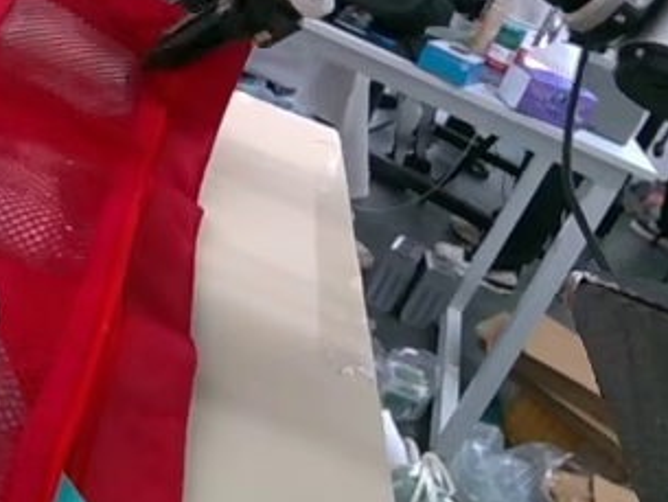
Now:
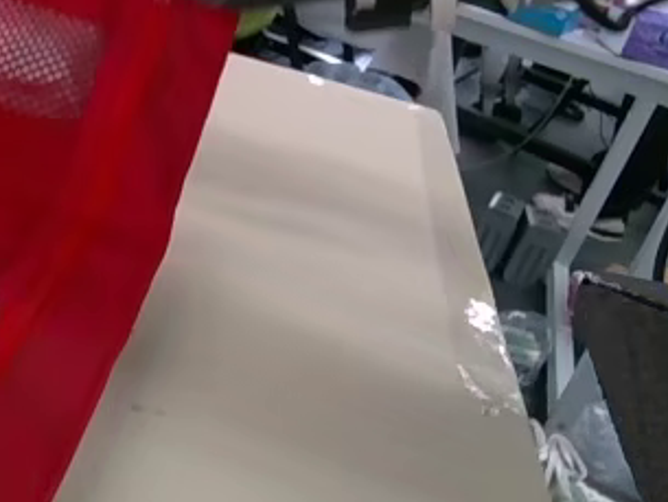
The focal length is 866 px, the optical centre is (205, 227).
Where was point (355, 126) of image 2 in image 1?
[256, 132]
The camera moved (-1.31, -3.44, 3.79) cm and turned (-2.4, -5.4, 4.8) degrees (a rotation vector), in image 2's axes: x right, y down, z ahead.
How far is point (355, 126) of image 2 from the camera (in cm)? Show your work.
Same point in image 1: (256, 132)
Lens distortion: small
With the camera's turn undone = (256, 132) rotated by (2.4, 5.4, -4.8) degrees = (329, 87)
Shift in y = 87 − 126 = -39 px
Pixels from centre = 87 − 227 = -140 px
Depth = (focal length × move down − pixels from centre × move ahead) / shift = (866 × (-3.44) − (-140) × 3.79) / (-39) = (-2979.04 − (-530.6)) / (-39) = -2448.44 / (-39) = 62.8 cm
